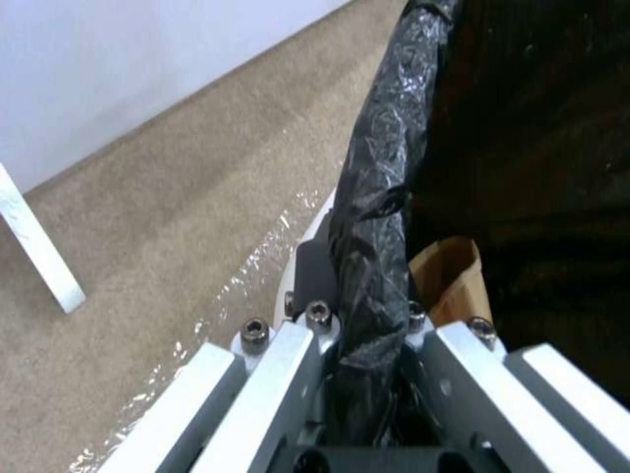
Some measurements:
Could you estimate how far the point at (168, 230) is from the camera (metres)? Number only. 0.474
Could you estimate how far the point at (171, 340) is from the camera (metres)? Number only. 0.416
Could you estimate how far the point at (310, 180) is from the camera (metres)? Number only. 0.591
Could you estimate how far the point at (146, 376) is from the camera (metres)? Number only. 0.392
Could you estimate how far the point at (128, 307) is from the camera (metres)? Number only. 0.417
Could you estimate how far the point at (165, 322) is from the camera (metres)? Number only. 0.423
